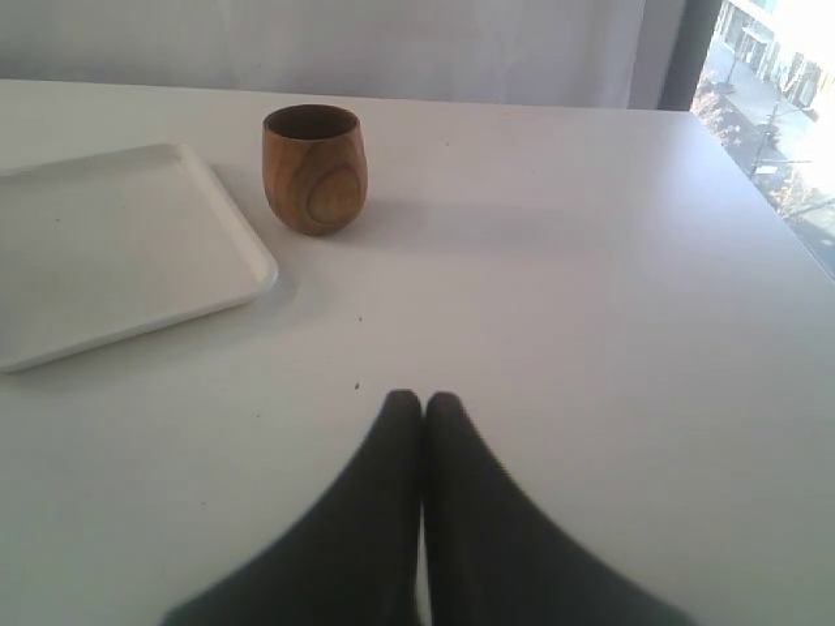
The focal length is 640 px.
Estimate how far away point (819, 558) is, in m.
0.282
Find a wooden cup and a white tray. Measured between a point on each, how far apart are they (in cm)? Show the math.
Wooden cup: pixel (315, 172), depth ≈ 46.6 cm
White tray: pixel (125, 244), depth ≈ 47.3 cm
Gap in the image plane ≈ 14.8 cm
Depth gap = 47.3 - 46.6 = 0.7 cm
Distance = √(gap in the image plane² + depth gap²) = √(14.8² + 0.7²) = 14.8 cm
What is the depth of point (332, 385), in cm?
36.1
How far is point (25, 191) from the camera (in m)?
0.534
